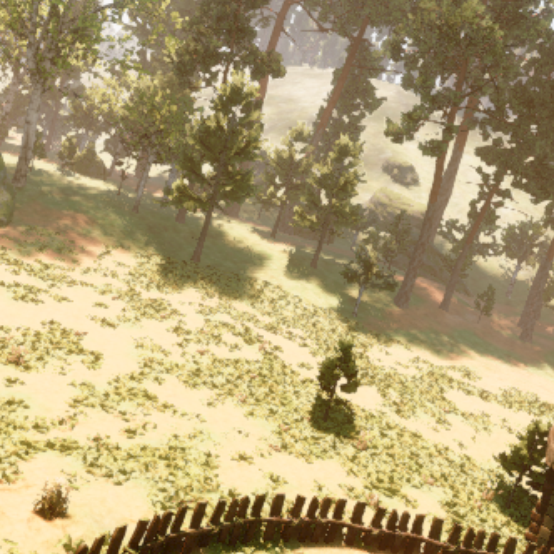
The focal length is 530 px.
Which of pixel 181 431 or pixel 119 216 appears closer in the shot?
pixel 181 431

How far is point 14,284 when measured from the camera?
26.9m

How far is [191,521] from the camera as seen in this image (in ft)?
43.9

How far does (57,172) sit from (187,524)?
4347 cm

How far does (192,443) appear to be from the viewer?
18.6 meters

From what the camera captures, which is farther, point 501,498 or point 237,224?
point 237,224

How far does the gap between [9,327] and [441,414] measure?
66.7ft

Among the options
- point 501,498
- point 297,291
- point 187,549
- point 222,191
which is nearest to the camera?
point 187,549

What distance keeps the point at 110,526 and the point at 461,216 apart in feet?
238

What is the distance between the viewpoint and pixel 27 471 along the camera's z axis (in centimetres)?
1410

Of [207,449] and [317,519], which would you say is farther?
[207,449]

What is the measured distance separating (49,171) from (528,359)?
150ft

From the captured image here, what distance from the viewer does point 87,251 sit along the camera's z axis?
3612 centimetres

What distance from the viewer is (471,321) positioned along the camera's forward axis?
49.2 m

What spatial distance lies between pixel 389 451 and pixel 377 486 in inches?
128

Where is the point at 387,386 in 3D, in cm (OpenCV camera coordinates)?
(585, 548, 2926)

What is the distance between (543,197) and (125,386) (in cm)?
3661

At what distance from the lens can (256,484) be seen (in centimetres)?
1722

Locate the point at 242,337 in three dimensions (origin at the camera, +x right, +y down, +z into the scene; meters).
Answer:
(-1.83, 3.03, 29.63)

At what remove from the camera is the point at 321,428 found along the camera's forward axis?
22658 mm

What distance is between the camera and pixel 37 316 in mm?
24805

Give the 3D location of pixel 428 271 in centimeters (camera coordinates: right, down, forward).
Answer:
(1648, -105, 5863)

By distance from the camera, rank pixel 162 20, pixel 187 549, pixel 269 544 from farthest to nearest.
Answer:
pixel 162 20, pixel 269 544, pixel 187 549
